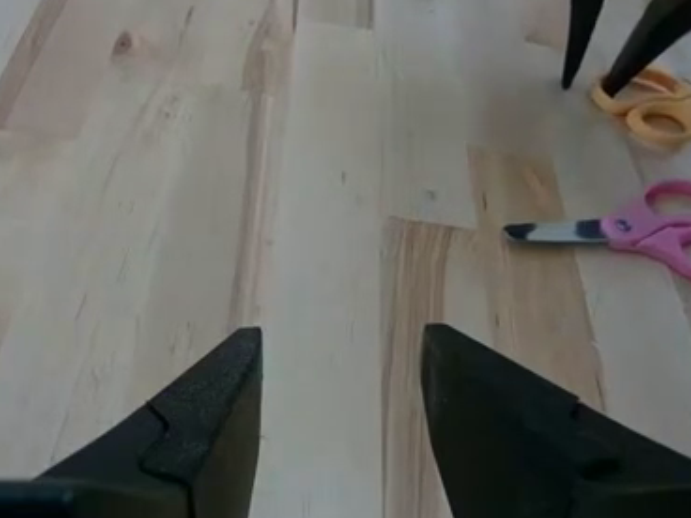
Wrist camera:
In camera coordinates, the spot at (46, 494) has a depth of 35 millimeters.
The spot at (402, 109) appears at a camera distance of 298 millimeters.
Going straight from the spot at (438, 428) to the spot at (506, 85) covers 265 millimeters.
